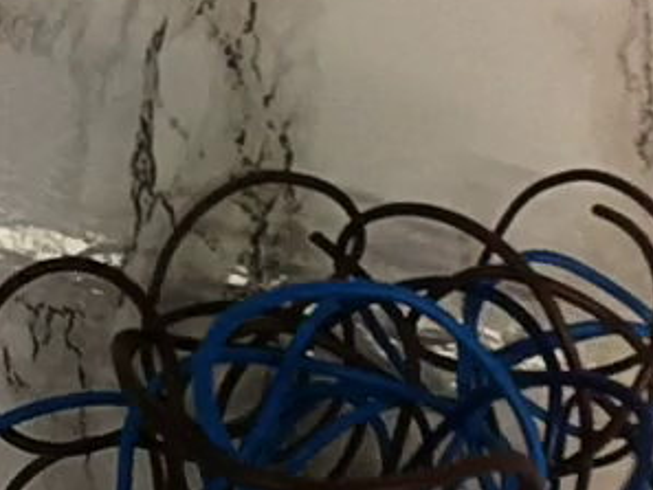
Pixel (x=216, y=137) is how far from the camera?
4.9 in

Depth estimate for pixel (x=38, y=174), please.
4.7 in

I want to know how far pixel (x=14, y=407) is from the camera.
4.7 in

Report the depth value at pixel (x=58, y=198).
4.7 in

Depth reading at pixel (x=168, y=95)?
4.8 in

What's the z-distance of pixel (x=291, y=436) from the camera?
4.8 in

